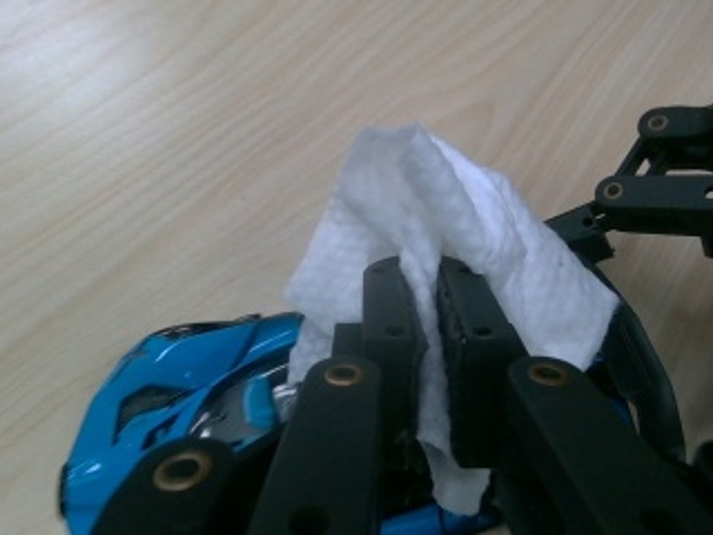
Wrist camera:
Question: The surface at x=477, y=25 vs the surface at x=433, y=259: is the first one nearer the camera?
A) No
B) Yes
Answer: A

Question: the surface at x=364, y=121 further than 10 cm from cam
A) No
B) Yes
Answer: B

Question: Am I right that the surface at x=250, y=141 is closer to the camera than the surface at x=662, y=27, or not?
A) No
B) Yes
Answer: B

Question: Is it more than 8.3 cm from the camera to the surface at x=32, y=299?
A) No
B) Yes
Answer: B

